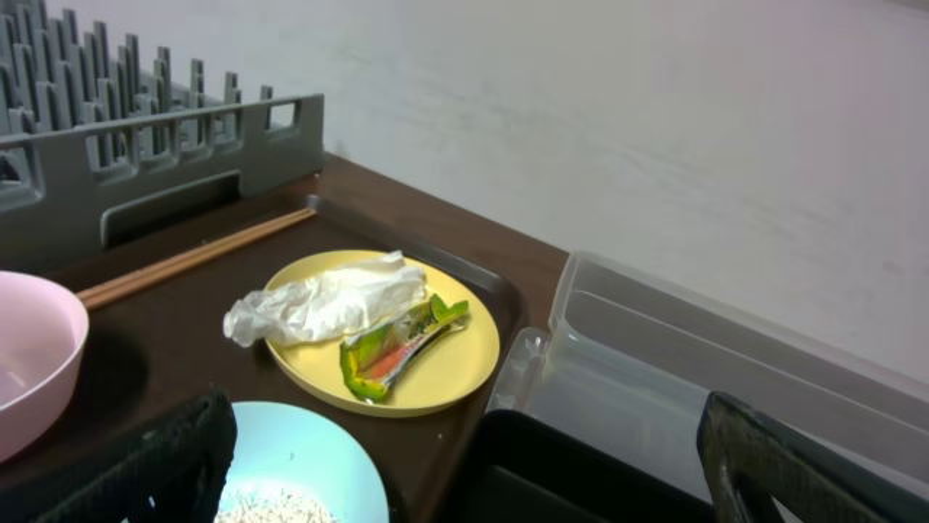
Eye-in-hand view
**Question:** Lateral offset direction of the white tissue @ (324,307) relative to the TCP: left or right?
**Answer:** left

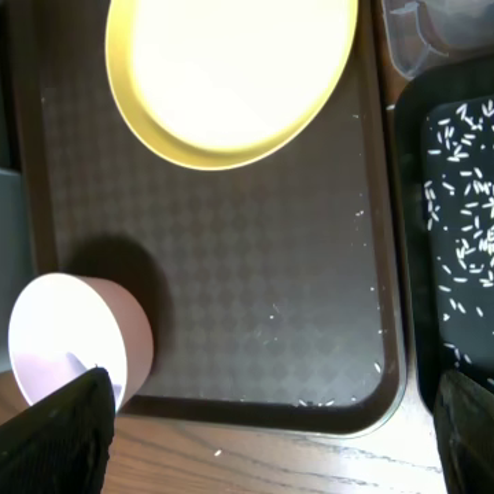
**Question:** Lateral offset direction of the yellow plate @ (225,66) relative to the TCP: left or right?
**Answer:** left

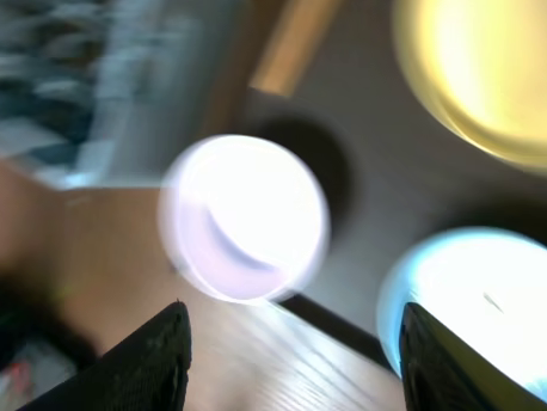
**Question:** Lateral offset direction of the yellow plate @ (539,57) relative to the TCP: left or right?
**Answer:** right

